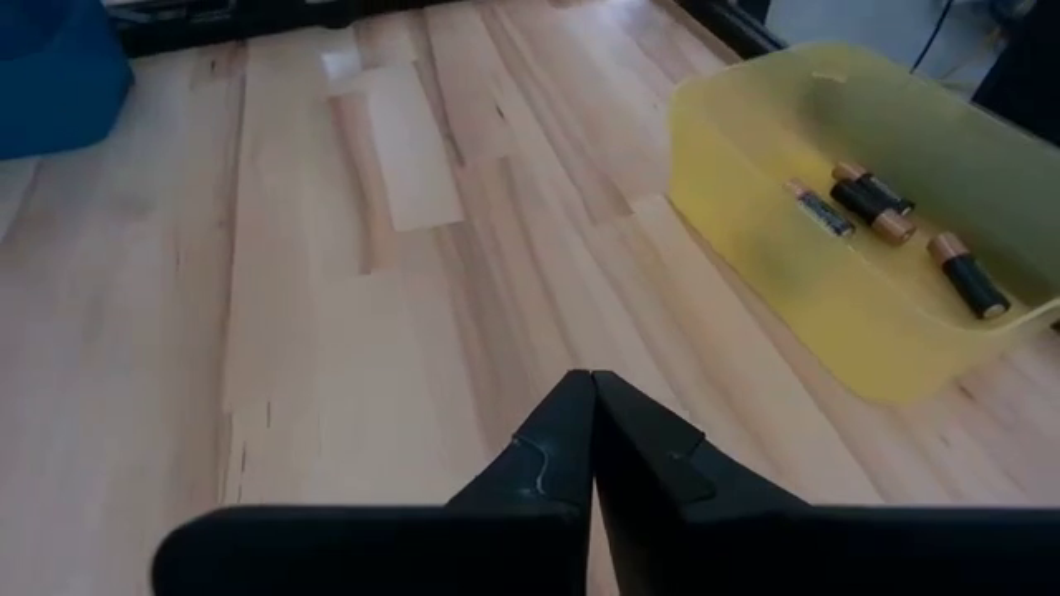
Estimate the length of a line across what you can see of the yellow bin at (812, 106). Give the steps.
Actual span ≈ 13.9 cm
Edge pixels: (766, 298), (969, 106)
Span in the image = sqrt((969 - 766)^2 + (298 - 106)^2) = 279 px
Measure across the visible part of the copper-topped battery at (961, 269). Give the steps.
Actual span ≈ 5.0 cm
Edge pixels: (935, 235), (997, 315)
Span in the image = sqrt((997 - 935)^2 + (315 - 235)^2) = 101 px
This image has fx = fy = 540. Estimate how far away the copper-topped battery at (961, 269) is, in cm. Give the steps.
Distance = focal length * actual span / span in the image = 540 * 5.0 / 101 = 26.7 cm
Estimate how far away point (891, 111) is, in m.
0.296
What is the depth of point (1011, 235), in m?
0.259
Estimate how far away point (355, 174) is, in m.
0.351
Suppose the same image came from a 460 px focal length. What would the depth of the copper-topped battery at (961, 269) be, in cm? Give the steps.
Distance = focal length * actual span / span in the image = 460 * 5.0 / 101 = 22.8 cm
